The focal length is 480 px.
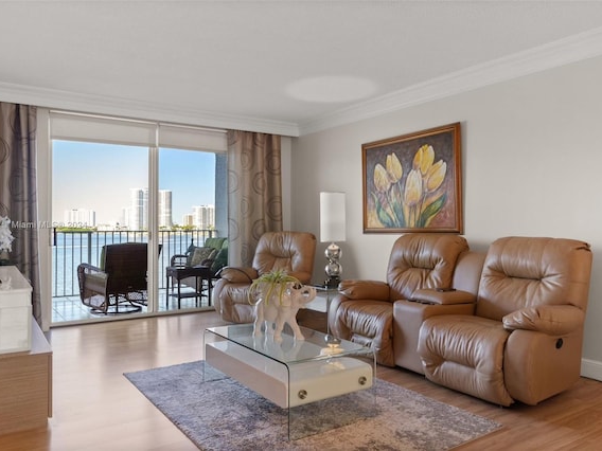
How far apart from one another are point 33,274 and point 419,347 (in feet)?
12.4

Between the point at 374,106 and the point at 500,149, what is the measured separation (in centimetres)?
162

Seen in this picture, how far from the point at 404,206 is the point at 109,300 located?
11.7 ft

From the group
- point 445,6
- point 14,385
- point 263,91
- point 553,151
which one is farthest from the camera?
point 263,91

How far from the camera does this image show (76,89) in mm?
4736

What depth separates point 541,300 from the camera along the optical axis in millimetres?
3208

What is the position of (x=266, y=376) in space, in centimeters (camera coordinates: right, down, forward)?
(-19, 83, 262)

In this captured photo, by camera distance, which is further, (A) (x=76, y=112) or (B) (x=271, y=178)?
(B) (x=271, y=178)

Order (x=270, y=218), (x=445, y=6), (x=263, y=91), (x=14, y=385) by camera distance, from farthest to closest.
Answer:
(x=270, y=218) → (x=263, y=91) → (x=445, y=6) → (x=14, y=385)

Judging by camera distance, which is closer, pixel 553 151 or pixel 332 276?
pixel 553 151

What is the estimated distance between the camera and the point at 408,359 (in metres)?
3.52

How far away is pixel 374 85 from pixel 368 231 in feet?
5.28

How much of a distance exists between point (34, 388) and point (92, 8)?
7.54 ft

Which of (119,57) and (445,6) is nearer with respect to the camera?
(445,6)

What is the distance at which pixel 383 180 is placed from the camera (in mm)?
5185

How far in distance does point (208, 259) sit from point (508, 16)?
436 cm

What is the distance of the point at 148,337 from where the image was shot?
15.3 ft

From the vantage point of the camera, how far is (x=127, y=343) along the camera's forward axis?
4.41 m

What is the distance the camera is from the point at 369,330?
375 centimetres

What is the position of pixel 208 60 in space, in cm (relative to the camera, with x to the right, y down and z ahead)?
(-77, -136, 393)

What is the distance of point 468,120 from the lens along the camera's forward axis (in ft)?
14.3

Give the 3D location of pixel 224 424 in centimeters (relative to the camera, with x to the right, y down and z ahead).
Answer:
(-42, 109, 261)

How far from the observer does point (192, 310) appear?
597cm
